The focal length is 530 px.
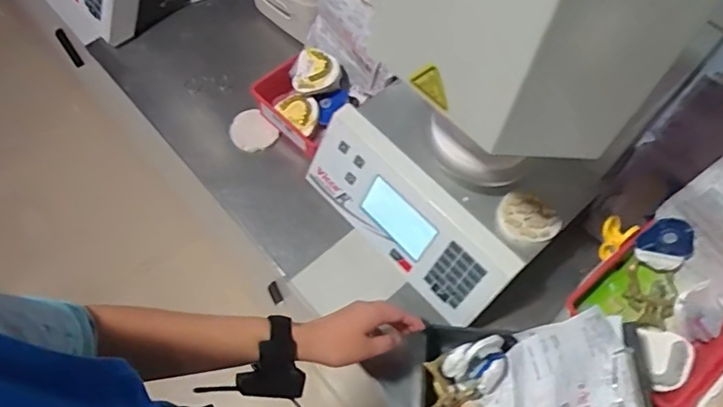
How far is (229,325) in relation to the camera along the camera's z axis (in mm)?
524

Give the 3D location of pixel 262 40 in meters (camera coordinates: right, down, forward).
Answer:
(-0.195, -0.321, 1.042)

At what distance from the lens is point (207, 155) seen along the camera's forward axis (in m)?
0.921

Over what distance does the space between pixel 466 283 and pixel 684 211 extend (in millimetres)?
267

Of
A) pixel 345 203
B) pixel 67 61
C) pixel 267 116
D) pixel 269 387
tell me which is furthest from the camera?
pixel 67 61

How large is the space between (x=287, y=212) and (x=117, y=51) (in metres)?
0.473

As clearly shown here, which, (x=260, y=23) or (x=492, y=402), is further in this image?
(x=260, y=23)

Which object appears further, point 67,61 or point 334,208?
point 67,61

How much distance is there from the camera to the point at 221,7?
1053 millimetres

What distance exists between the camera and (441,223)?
67.5 cm

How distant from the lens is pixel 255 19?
105.5 centimetres

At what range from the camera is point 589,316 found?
1.921 ft

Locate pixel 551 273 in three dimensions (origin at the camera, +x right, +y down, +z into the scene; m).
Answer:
(0.282, 0.104, 0.786)

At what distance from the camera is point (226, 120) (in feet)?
3.083

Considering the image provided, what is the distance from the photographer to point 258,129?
870 millimetres

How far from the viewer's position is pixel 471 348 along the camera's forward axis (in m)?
0.646

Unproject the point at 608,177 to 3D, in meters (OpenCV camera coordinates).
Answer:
(0.363, -0.038, 0.778)

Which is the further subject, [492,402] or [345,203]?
[345,203]

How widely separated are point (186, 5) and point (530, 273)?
0.790 m

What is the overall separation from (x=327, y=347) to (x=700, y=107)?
2.000 ft

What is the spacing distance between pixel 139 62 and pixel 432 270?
0.673m

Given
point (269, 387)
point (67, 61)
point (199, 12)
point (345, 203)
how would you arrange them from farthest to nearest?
point (67, 61), point (199, 12), point (345, 203), point (269, 387)

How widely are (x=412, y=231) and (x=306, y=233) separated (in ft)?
0.589
